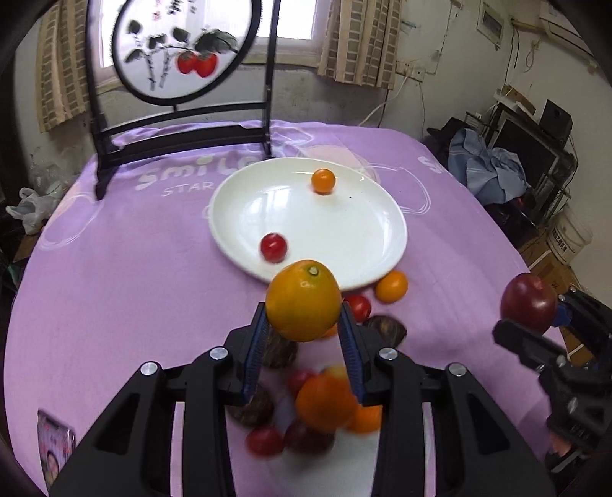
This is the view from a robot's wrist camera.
Set the gripper width for the red tomato at x=272, y=246: how wide is it, in millimetres?
29 millimetres.
Guess how far the white plate at x=354, y=228 is from the lens.
[a] 318 millimetres [b] 486 millimetres
[a]
